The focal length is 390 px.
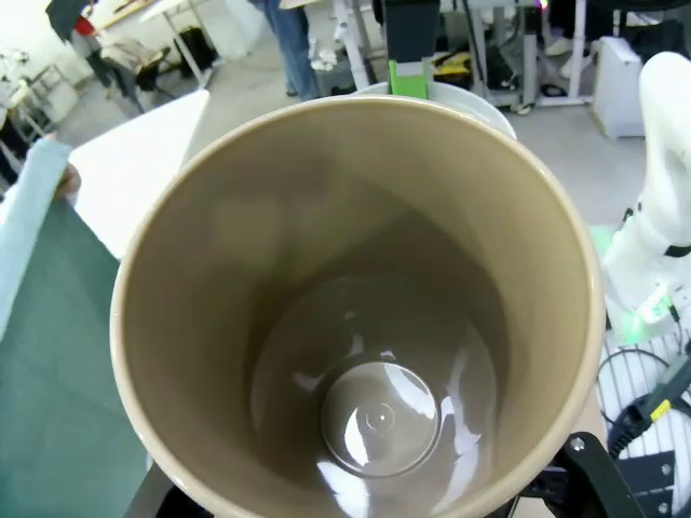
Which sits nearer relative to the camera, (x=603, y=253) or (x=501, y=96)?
(x=603, y=253)

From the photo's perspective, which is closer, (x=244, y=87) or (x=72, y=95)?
(x=244, y=87)

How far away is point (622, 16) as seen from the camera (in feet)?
5.096

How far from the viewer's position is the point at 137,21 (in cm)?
285.0

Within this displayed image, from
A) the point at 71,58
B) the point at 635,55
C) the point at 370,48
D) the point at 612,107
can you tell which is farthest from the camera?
the point at 71,58

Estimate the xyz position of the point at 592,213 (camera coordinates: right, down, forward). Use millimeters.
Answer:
(1110, -235, 1514)

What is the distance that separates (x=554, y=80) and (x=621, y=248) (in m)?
2.083

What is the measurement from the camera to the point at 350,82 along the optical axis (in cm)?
188.6

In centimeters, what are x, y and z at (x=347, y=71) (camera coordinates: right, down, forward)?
(1.0, -98.4, 183.1)

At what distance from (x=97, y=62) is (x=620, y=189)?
16.326 ft

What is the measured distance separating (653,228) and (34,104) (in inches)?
241.61

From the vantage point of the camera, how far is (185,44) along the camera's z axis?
2.923 meters

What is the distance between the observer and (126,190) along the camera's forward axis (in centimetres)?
87.6

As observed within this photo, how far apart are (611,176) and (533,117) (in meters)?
0.576

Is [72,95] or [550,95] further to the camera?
[72,95]

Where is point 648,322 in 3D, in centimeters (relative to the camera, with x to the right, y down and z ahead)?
(50.8, 9.5, 51.5)

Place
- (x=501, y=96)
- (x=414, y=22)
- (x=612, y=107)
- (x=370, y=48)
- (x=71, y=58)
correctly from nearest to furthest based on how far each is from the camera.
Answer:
(x=414, y=22) < (x=612, y=107) < (x=501, y=96) < (x=370, y=48) < (x=71, y=58)

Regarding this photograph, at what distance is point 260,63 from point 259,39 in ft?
1.836

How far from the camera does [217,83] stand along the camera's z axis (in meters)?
3.016

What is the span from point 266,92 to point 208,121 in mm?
476

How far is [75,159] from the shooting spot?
3.639ft

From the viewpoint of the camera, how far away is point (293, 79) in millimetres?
2201

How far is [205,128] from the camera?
2608 mm
